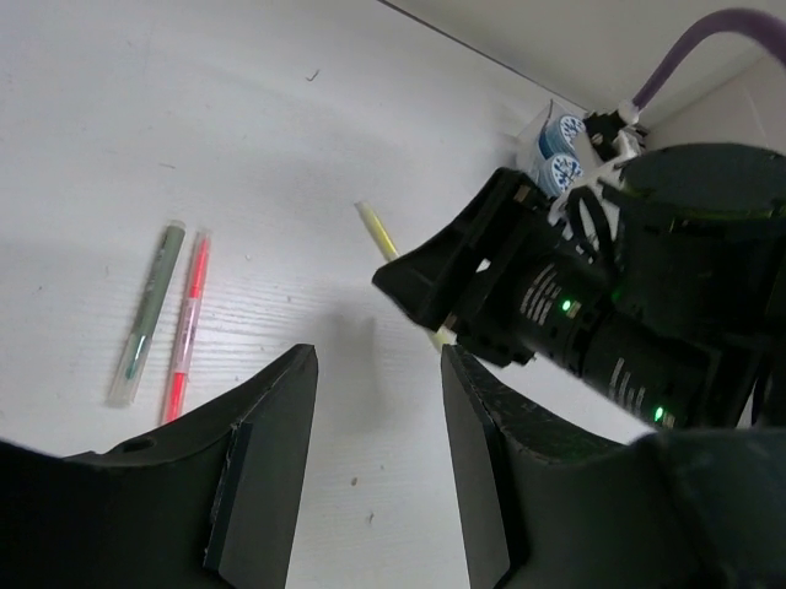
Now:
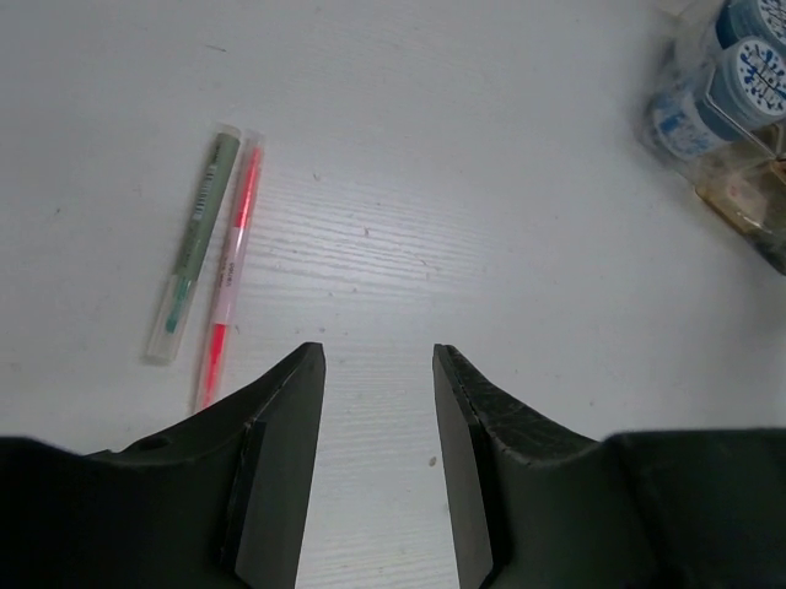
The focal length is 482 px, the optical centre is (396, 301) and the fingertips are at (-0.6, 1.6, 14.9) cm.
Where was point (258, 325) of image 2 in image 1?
[203, 374]
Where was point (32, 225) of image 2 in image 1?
[19, 299]
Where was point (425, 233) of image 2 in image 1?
[337, 299]
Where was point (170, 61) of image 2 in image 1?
[130, 175]
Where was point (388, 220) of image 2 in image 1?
[306, 289]
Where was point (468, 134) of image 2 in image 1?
[366, 224]
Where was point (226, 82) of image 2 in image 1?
[175, 190]
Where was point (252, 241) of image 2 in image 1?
[199, 308]
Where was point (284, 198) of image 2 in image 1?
[222, 274]
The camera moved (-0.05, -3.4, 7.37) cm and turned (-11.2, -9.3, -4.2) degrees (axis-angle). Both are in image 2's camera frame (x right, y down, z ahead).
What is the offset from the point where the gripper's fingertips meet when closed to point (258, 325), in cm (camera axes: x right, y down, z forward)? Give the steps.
In image 1: (203, 374)
Lens distortion: small
Without the rotation = (203, 374) rotated by (11.2, 9.3, 4.2) degrees = (289, 267)
Shift in y = 267 − 325 = -58 px
Pixels from centre = 267 − 301 = -34 px
Depth = (focal length × move down − pixels from centre × move ahead) ÷ shift = (482 × (-3.4) − (-34) × 7.37) ÷ (-58) = (-1638.8 − (-250.58)) ÷ (-58) = -1388.22 ÷ (-58) = 23.9 cm
Right of the camera = (x − centre x) × depth ÷ focal length = (258 − 396) × 23.9 ÷ 482 = -6.8 cm
Down from the camera = (y − centre y) × depth ÷ focal length = (325 − 301) × 23.9 ÷ 482 = 1.2 cm
From the fingertips = (right, down, depth) − fingertips = (-6.8, 1.2, 23.9) − (-0.6, 1.6, 14.9) = (-6.2, -0.4, 9.0) cm
Between the fingers? no
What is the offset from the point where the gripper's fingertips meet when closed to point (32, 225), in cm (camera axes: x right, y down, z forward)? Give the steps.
In image 1: (19, 299)
Lens distortion: small
Without the rotation = (19, 299) rotated by (11.2, 9.3, 4.2) degrees = (129, 186)
Shift in x = 129 − 32 = 97 px
Pixels from centre = 129 − 396 = -267 px
Depth = (focal length × move right − pixels from centre × move ahead) ÷ shift = (482 × (-0.05) − (-267) × 7.37) ÷ 97 = (-24.1 − (-1967.79)) ÷ 97 = 1943.69 ÷ 97 = 20.0 cm
Right of the camera ≈ -15.3 cm
Down from the camera ≈ -3.2 cm
From the fingertips = (right, down, depth) − fingertips = (-15.3, -3.2, 20.0) − (-0.6, 1.6, 14.9) = (-14.7, -4.8, 5.1) cm
Between the fingers? no
